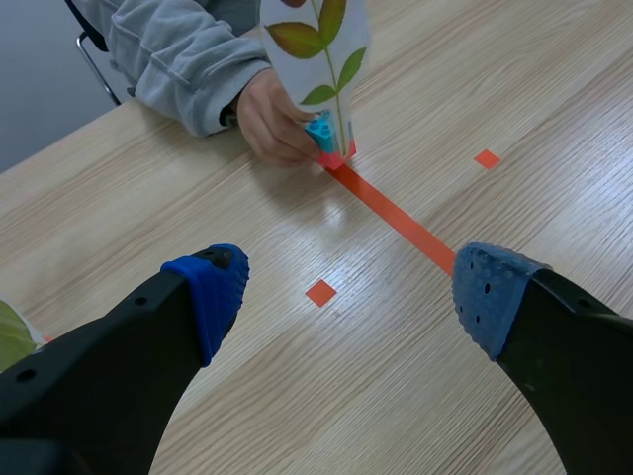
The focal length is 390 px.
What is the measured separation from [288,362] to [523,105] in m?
0.367

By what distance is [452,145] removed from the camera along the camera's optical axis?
40.4 centimetres

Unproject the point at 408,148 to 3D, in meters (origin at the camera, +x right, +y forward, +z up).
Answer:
(0.094, 0.410, 0.103)

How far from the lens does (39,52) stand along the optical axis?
90.2 cm

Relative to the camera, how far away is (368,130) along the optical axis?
43.1 centimetres

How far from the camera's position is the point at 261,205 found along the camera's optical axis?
397 mm

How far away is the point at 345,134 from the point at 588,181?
23.5cm

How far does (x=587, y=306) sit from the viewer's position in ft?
0.277

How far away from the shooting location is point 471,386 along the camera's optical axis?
286 millimetres

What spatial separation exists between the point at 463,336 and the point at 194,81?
354 millimetres

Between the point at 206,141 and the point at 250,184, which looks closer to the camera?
the point at 250,184

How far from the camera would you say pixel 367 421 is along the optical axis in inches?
11.16

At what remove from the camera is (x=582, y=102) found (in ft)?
1.351

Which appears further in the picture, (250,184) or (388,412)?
(250,184)

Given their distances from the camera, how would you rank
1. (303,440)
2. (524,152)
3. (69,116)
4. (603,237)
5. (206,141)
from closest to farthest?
(303,440) → (603,237) → (524,152) → (206,141) → (69,116)

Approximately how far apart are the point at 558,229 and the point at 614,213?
0.174ft

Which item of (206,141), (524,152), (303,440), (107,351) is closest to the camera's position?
(107,351)

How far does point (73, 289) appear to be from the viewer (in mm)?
375

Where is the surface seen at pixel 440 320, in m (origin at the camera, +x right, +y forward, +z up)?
(0.098, 0.314, -0.060)

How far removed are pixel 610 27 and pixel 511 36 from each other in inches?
4.42

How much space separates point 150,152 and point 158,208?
0.089m

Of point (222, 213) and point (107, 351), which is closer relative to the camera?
point (107, 351)

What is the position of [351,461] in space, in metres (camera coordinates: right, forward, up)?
(0.022, 0.272, -0.152)
